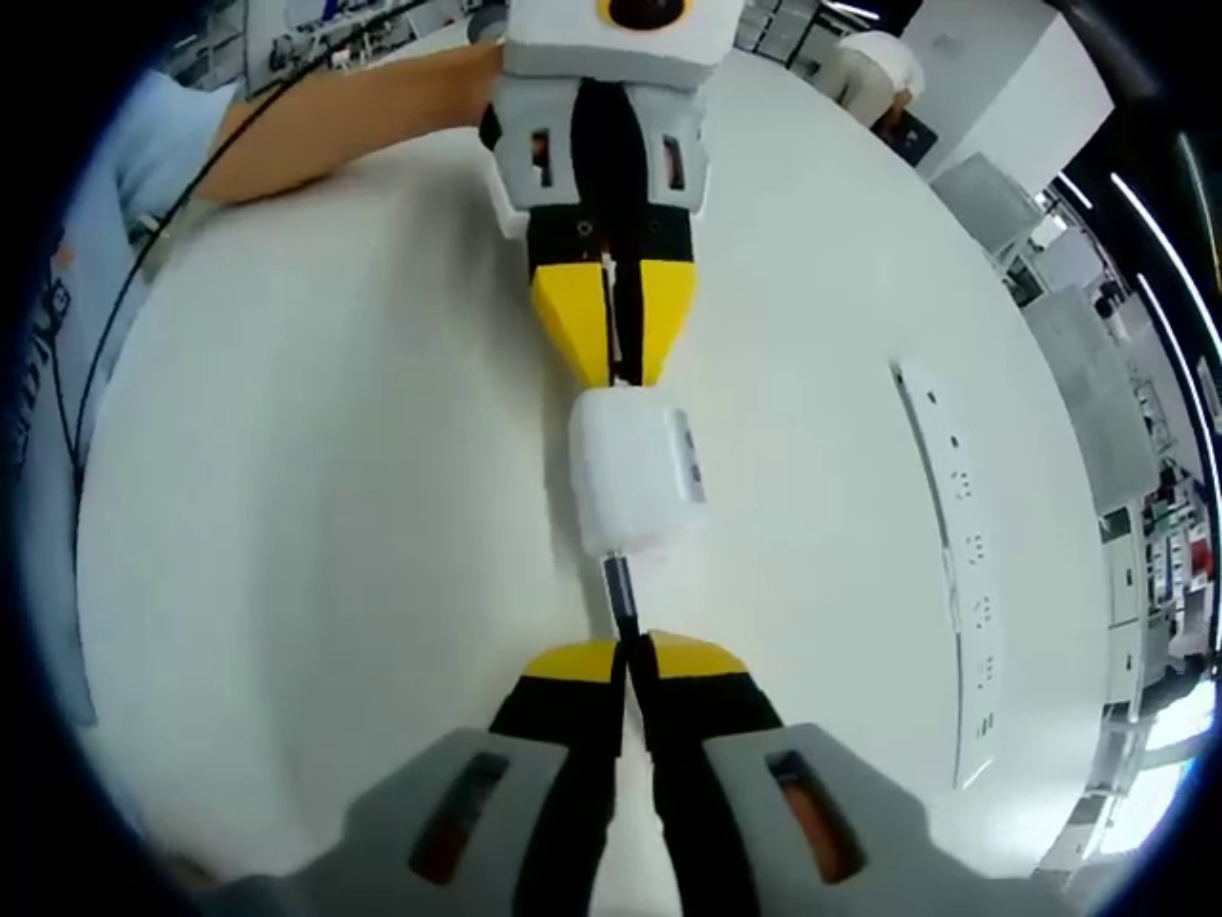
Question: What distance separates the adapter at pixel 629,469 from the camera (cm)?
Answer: Depth: 11.4 cm.

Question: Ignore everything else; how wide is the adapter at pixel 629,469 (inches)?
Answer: Around 1.5 in across.

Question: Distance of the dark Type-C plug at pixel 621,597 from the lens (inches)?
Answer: Looks like 4.7 in.

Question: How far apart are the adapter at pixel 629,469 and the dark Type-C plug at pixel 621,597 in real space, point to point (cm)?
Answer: Somewhere around 4.0 cm.

